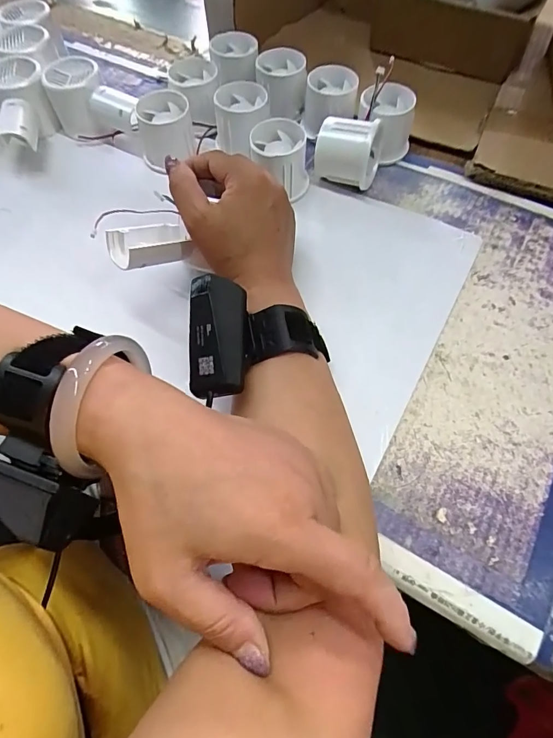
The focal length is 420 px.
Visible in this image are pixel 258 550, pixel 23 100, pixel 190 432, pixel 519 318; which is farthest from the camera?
pixel 23 100

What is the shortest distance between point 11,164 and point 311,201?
310mm

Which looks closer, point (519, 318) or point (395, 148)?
point (519, 318)

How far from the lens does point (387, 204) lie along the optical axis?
0.395 m

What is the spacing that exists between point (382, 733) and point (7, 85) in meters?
1.239

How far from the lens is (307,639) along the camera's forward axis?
0.183m

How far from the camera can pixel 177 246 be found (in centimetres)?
31.0

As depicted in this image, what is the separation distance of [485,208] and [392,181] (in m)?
0.091

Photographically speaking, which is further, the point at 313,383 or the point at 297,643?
the point at 313,383

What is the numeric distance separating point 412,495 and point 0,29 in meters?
0.630

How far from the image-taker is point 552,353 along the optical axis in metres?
0.326

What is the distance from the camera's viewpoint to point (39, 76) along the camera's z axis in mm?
412

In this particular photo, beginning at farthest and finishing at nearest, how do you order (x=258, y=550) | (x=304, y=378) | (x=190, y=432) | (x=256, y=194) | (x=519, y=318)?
(x=519, y=318) > (x=256, y=194) > (x=304, y=378) > (x=190, y=432) > (x=258, y=550)

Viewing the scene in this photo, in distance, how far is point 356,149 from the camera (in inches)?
14.87

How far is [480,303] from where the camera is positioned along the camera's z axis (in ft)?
1.139

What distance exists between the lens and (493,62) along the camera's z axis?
483mm

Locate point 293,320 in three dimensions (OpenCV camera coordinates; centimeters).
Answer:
(1.1, -3.1, 27.3)

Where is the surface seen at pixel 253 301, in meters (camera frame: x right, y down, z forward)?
(-0.016, -0.046, 0.289)

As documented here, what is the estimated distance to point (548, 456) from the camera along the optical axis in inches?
11.47

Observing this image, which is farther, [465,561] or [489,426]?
[489,426]

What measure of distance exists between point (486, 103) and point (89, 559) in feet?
1.956

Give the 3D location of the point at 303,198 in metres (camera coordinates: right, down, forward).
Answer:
(0.026, -0.165, 0.408)

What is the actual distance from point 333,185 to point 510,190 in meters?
0.166
